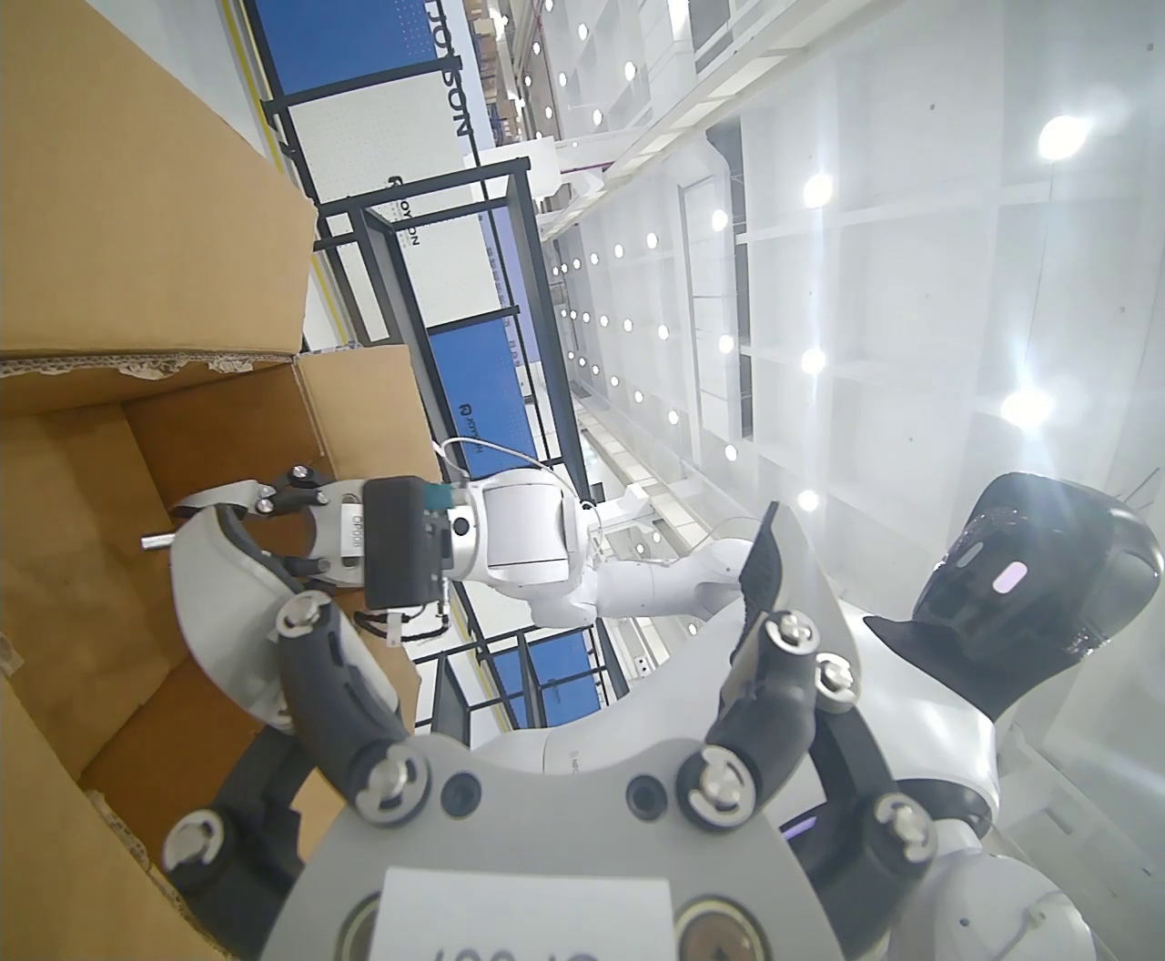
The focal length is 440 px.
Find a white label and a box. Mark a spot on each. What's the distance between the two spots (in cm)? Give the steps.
White label: pixel (349, 511), depth ≈ 28.5 cm
Box: pixel (156, 251), depth ≈ 18.5 cm
Gap across the image ≈ 13.2 cm
Depth gap = 28.5 - 18.5 = 10.0 cm
Distance = √(gap across the image² + depth gap²) = √(13.2² + 10.0²) = 16.6 cm
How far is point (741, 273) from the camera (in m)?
5.956
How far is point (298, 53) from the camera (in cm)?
211.9
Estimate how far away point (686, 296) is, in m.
6.771
